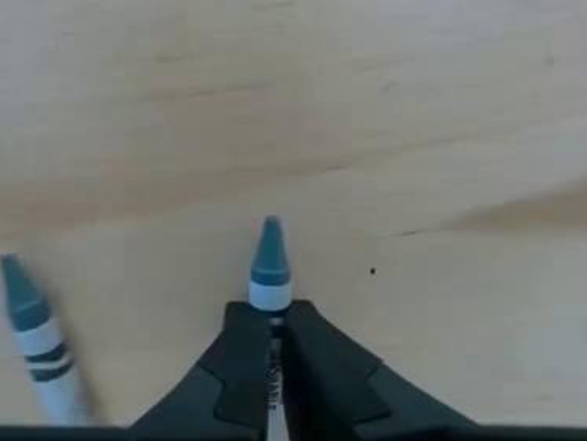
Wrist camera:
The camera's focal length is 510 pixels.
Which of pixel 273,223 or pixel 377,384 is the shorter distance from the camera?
Of pixel 377,384 and pixel 273,223, the one nearer the lens is pixel 377,384.
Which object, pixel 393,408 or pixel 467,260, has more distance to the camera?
Of pixel 393,408 and pixel 467,260, the more distant from the viewpoint is pixel 467,260.
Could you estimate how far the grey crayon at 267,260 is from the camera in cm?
The z-distance from the camera to the grey crayon at 267,260 is 9.6 cm.
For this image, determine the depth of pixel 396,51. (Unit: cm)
From where the picture was taken, pixel 396,51 is about 9.1 cm away.
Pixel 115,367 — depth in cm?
Pixel 115,367 appears at a camera distance of 10.2 cm.
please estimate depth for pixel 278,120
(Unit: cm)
In this image, the depth of pixel 278,120 is roughly 9.1 cm.
